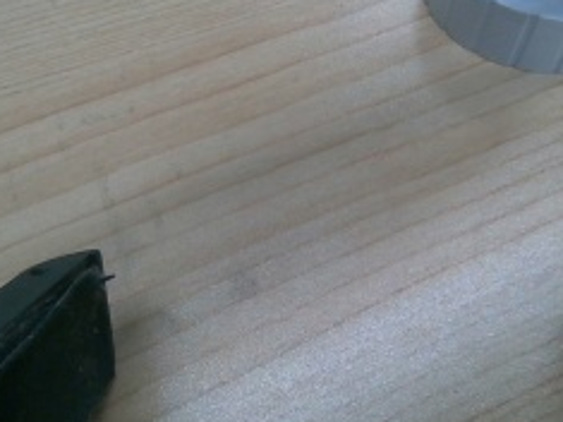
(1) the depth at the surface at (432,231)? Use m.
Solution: ~0.107 meters.
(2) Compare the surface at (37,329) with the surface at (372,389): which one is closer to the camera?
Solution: The surface at (37,329).
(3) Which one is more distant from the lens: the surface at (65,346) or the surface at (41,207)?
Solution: The surface at (41,207).
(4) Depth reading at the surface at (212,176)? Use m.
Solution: ~0.117 meters.
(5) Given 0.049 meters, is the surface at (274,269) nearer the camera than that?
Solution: No.
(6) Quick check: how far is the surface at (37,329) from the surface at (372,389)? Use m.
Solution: ~0.056 meters.
